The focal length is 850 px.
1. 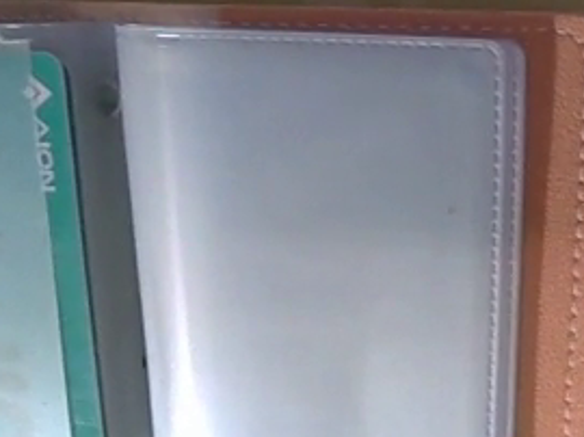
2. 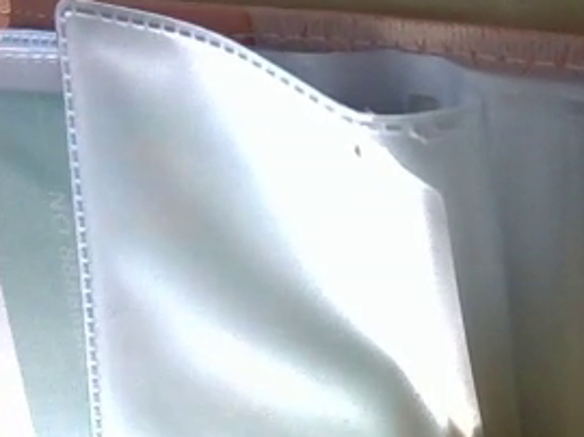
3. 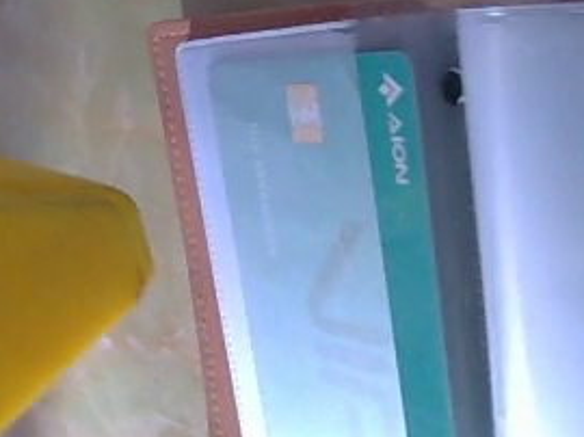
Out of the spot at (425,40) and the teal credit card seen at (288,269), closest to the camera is the spot at (425,40).
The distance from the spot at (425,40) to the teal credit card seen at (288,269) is 5.6cm.
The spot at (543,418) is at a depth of 13.1cm.
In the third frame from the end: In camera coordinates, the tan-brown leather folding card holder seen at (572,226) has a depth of 12.0cm.
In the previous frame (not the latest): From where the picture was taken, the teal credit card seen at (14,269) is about 11.7cm away.
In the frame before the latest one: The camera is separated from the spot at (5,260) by 11.6cm.
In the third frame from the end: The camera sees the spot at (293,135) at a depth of 12.1cm.
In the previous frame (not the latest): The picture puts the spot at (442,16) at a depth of 8.0cm.
